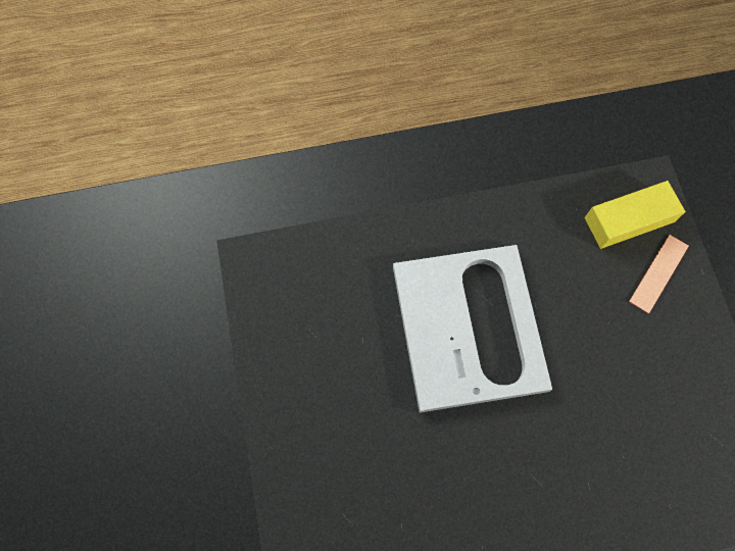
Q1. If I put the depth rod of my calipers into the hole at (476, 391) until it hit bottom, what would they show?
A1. About 0.003 m.

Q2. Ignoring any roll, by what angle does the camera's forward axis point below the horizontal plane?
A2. About 71°.

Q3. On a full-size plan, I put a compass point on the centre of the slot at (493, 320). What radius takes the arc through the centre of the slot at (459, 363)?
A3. About 0.062 m.

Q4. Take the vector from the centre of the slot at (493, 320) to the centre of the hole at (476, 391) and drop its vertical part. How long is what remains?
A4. About 0.082 m.

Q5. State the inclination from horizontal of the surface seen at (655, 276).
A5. About 0°.

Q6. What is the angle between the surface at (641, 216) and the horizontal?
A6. About 0°.

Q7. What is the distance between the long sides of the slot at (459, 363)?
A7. About 0.008 m.

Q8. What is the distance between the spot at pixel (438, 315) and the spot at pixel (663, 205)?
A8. About 0.290 m.

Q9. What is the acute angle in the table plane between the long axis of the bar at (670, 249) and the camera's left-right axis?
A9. About 55°.

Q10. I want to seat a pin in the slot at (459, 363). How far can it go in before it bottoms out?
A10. About 0.003 m.

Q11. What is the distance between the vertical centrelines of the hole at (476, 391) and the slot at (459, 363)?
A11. About 0.035 m.

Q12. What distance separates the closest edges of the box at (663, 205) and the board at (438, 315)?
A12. About 0.095 m.

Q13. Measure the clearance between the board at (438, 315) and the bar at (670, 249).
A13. About 0.114 m.

